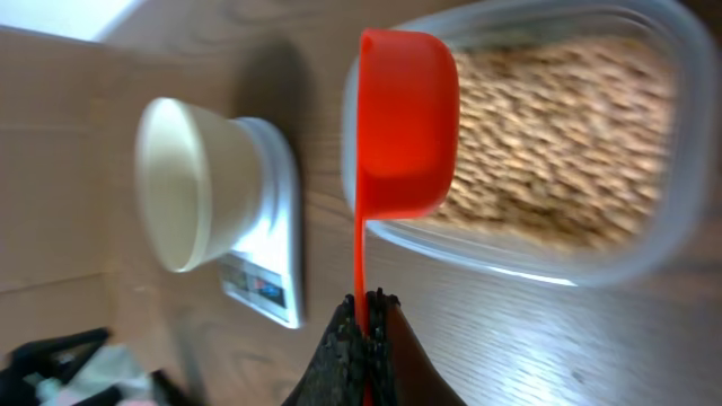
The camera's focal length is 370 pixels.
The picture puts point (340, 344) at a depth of 7.7 centimeters.
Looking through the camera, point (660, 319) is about 18.2 centimeters away.
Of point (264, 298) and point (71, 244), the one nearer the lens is point (264, 298).
